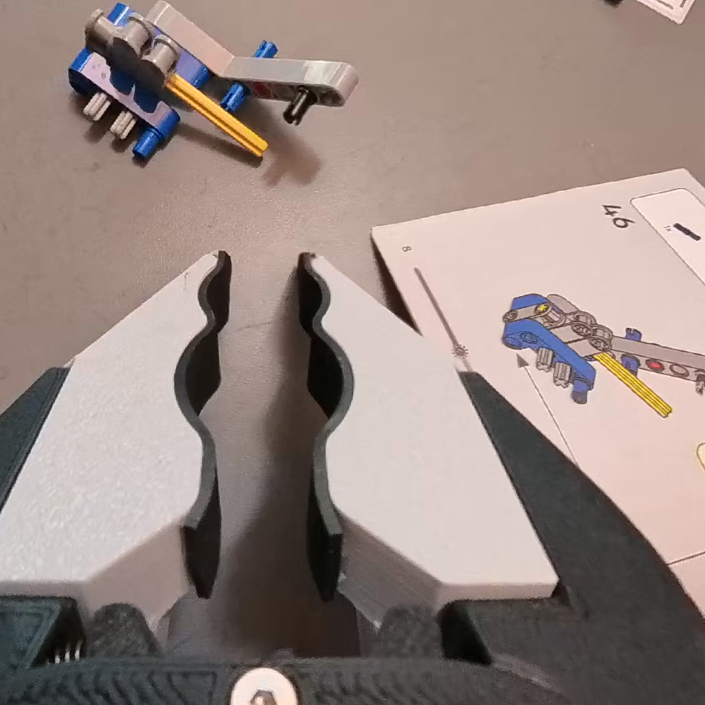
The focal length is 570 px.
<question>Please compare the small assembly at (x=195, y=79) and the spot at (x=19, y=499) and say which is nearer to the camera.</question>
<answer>the spot at (x=19, y=499)</answer>
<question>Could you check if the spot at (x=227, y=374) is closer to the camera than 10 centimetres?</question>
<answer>no</answer>
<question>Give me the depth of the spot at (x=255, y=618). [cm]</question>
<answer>around 13.6 centimetres</answer>
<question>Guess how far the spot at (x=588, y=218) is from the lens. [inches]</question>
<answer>around 6.9 inches</answer>
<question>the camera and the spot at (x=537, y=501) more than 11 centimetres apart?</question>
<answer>no</answer>
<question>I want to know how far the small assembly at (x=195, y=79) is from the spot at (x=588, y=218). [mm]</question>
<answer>around 120 millimetres</answer>
